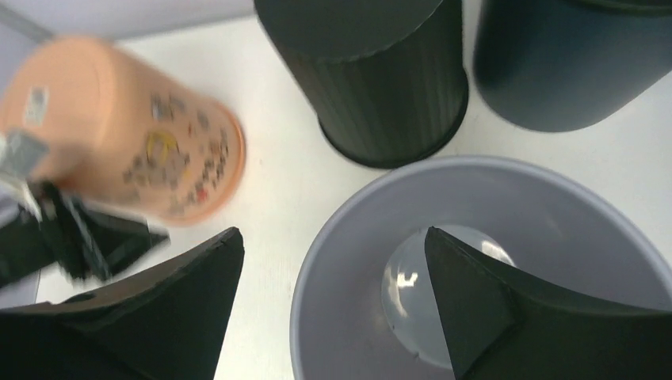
> Depth of the spot at (x=338, y=289) from the viewer? Use a full sentence.
The spot at (x=338, y=289) appears at a camera distance of 0.320 metres.
> Depth of the spot at (x=327, y=225) from the viewer? Use a full sentence.
The spot at (x=327, y=225) appears at a camera distance of 0.253 metres.
> Depth of the spot at (x=310, y=328) from the viewer? Use a full sentence.
The spot at (x=310, y=328) appears at a camera distance of 0.257 metres.
> Depth of the spot at (x=430, y=349) from the viewer? Use a full sentence.
The spot at (x=430, y=349) appears at a camera distance of 0.471 metres.
> Depth of the spot at (x=215, y=283) from the viewer? Use a full sentence.
The spot at (x=215, y=283) appears at a camera distance of 0.113 metres.
> Depth of the spot at (x=144, y=51) from the viewer? Use a full sentence.
The spot at (x=144, y=51) appears at a camera distance of 0.721 metres.
> Please determine how far apart the spot at (x=327, y=225) and the spot at (x=430, y=349) are. Use a full sentence.
The spot at (x=327, y=225) and the spot at (x=430, y=349) sit about 0.324 metres from each other.
